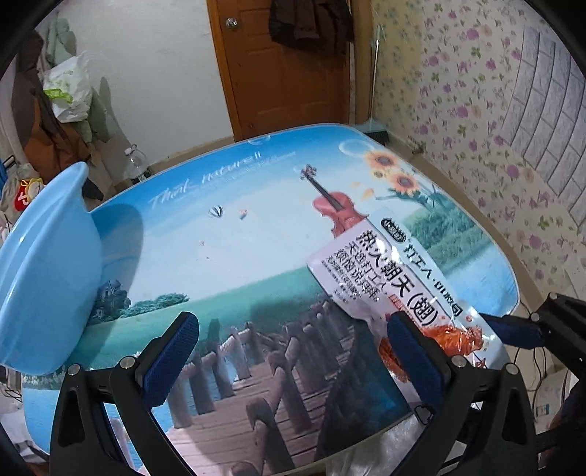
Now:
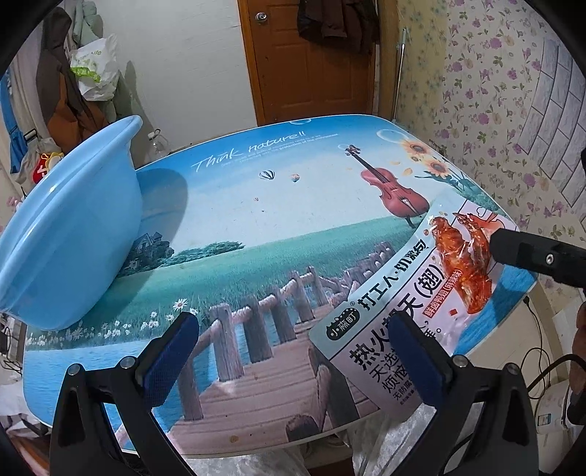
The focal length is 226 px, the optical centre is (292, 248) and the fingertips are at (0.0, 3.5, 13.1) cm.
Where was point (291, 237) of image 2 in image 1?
[233, 288]
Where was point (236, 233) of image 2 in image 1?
[182, 284]
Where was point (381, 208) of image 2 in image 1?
[331, 245]
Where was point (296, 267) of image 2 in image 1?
[236, 323]
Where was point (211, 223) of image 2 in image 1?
[161, 272]
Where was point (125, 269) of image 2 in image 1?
[93, 317]
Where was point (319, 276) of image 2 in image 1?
[257, 332]
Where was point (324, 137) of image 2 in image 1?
[280, 159]
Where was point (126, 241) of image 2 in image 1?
[89, 293]
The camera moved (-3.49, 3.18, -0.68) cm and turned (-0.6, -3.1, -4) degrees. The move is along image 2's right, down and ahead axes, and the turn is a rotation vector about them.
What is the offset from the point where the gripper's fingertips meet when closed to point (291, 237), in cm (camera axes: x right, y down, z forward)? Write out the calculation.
In image 1: (233, 288)
Lens distortion: small
Without the rotation = (233, 288) rotated by (0.6, 3.1, 4) degrees = (243, 281)
Parallax in x = 243 − 291 = -48 px
Pixels from centre = 243 − 292 = -49 px
Depth = (focal length × move right − pixels from centre × move ahead) / parallax = (226 × (-3.49) − (-49) × (-0.68)) / (-48) = (-788.74 − 33.32) / (-48) = -822.06 / (-48) = 17.1 cm
Right of the camera = (x − centre x) × depth / focal length = (291 − 292) × 17.1 / 226 = -0.1 cm
Down from the camera = (y − centre y) × depth / focal length = (237 − 248) × 17.1 / 226 = -0.8 cm
From the fingertips = (right, down, depth) − fingertips = (-0.1, -0.8, 17.1) − (0.0, 3.5, 13.1) = (-0.1, -4.3, 4.0) cm
Would the fingertips close on that exact spot? no
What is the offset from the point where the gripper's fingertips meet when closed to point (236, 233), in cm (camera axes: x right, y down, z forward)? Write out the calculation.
In image 1: (182, 284)
Lens distortion: too large to triangulate
Depth ≈ 17.0 cm
Right of the camera = (x − centre x) × depth / focal length = (236 − 292) × 17.0 / 226 = -4.2 cm
Down from the camera = (y − centre y) × depth / focal length = (233 − 248) × 17.0 / 226 = -1.1 cm
From the fingertips = (right, down, depth) − fingertips = (-4.2, -1.1, 17.0) − (0.0, 3.5, 13.1) = (-4.2, -4.6, 3.9) cm
Would the fingertips close on that exact spot? no
